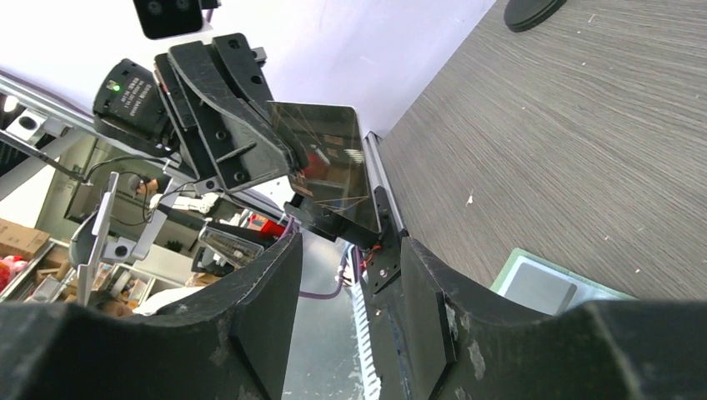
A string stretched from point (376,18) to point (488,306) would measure 68 centimetres.
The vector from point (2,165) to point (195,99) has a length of 458 centimetres.
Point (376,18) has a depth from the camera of 66 centimetres.
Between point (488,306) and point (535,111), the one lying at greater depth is point (535,111).
